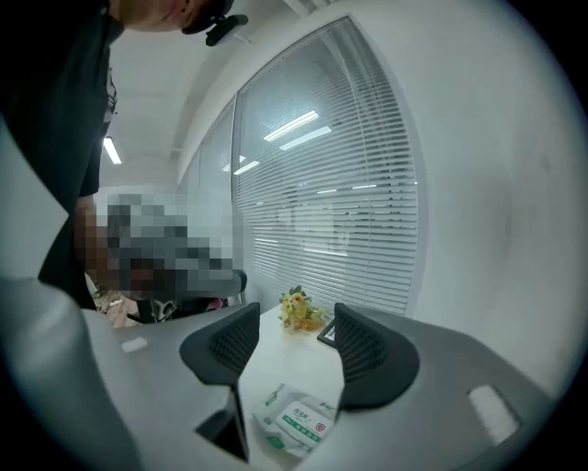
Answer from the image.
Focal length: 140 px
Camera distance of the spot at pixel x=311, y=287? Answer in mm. 654 millimetres.
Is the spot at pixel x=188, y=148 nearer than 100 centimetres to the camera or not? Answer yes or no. No.
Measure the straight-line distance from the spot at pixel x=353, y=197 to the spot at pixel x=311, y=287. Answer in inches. 17.8 inches.
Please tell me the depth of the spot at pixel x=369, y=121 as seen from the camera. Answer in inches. 15.7 inches.
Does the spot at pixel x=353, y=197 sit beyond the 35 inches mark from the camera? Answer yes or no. No.
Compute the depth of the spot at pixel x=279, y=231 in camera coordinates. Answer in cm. 75.2 centimetres.
